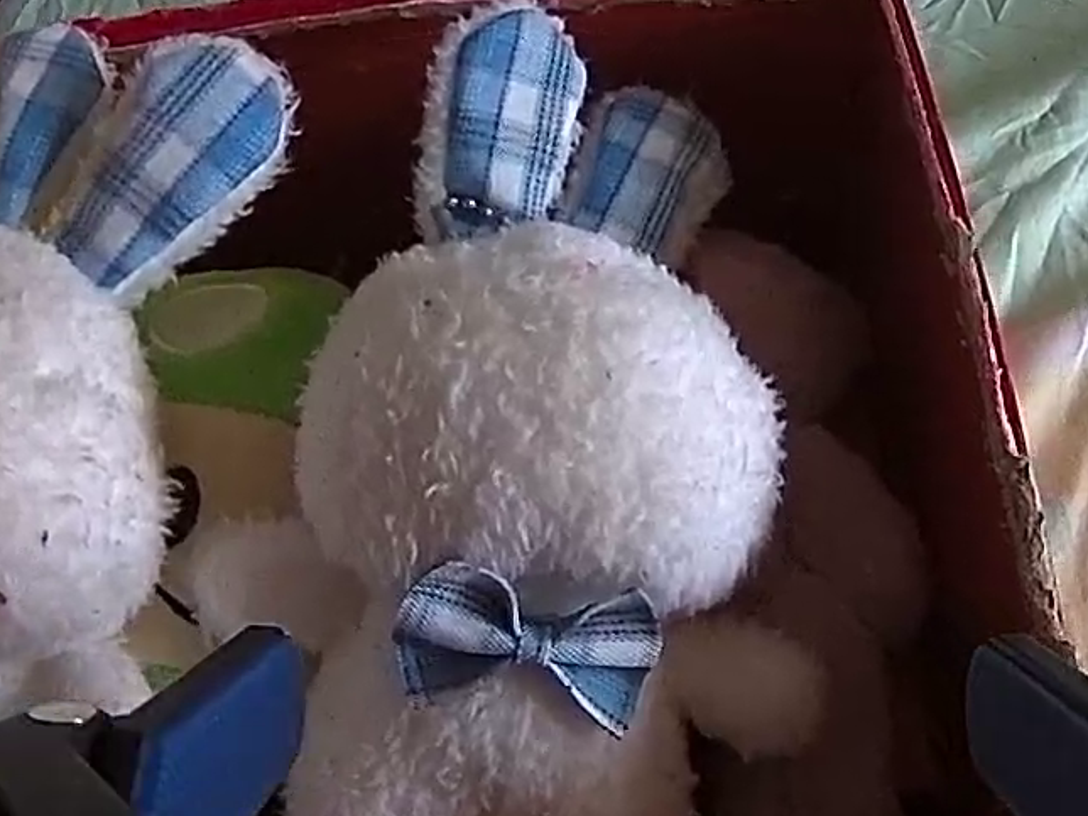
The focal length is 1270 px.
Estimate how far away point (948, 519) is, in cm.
23.3
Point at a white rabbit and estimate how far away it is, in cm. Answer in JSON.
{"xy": [536, 440], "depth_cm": 18.1}
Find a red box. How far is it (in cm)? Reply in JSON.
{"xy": [808, 75], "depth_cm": 27.3}
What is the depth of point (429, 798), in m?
0.198
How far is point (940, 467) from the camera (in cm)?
23.7
